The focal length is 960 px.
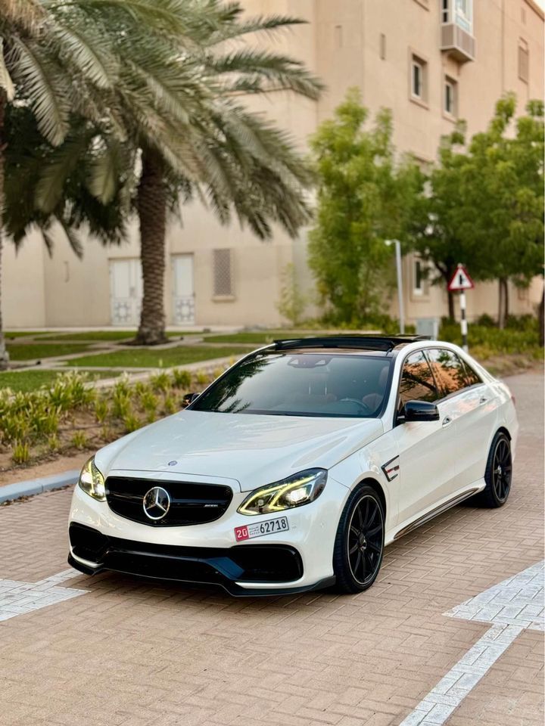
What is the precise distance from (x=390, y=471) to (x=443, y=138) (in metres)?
28.2

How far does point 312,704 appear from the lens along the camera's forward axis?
4.14m

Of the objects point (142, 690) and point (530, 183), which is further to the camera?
point (530, 183)

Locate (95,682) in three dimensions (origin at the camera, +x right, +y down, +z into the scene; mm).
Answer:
(-815, 1475, 4418)

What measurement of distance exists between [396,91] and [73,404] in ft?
80.4

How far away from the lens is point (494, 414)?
807 centimetres

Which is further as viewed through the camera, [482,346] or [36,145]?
[482,346]

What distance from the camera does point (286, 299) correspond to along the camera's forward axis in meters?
30.5

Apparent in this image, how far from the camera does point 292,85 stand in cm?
2119

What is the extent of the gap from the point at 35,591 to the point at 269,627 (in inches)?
63.7

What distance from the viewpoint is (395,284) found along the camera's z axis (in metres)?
31.3

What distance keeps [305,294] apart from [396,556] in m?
23.9

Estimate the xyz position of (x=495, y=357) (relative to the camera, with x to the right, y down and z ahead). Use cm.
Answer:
(580, -15, 2494)

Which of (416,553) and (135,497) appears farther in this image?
(416,553)

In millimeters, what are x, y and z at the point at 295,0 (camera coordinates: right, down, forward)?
(721, -11335, 29922)

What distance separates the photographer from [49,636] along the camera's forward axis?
16.6ft

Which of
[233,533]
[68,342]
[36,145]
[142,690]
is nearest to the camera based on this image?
[142,690]

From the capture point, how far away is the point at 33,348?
22531mm

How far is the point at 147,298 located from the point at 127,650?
17328 millimetres

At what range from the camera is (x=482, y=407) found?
7.86m

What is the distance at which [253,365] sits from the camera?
23.9ft

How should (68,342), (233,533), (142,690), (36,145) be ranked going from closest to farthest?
(142,690) → (233,533) → (36,145) → (68,342)

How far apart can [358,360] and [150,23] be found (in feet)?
34.4
